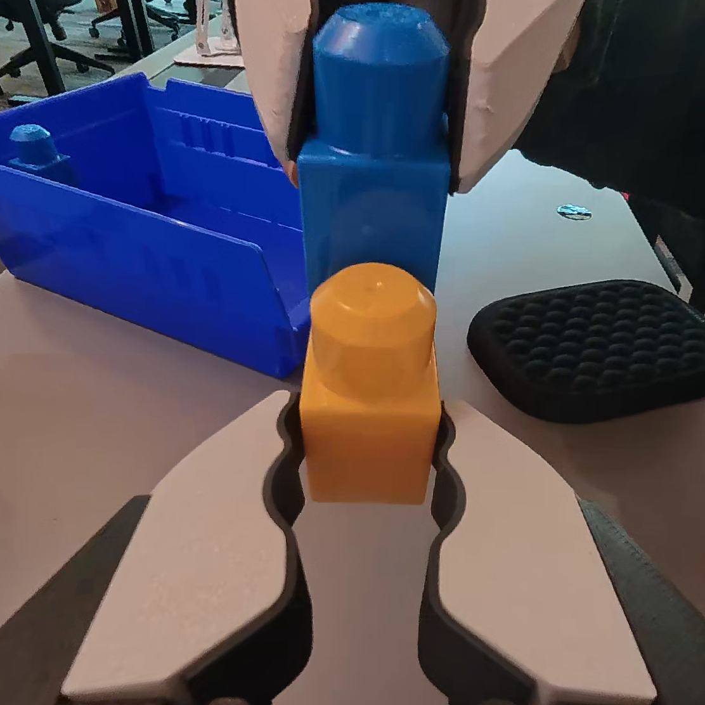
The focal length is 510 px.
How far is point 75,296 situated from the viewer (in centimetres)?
41.5

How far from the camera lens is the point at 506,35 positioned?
4.48 inches

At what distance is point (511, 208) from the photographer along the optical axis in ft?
1.877

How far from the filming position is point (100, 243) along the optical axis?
13.71 inches

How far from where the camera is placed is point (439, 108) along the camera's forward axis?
0.114 metres

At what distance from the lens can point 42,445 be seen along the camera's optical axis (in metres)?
0.304

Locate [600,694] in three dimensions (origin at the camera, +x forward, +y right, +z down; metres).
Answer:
(0.054, 0.030, 0.042)

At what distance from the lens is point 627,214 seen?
22.34 inches

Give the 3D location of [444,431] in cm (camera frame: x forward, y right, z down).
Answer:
(11.8, 2.2, 2.0)

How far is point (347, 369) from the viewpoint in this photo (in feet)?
0.361

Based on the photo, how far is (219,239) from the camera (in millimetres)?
288
